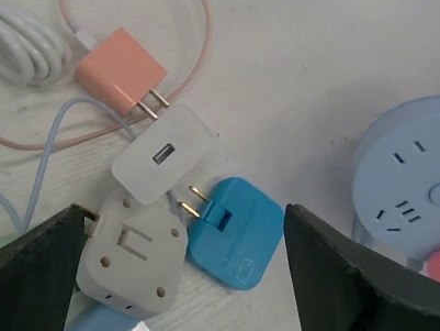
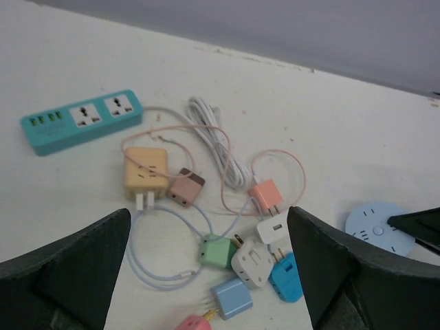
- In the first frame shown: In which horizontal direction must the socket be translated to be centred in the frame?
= left
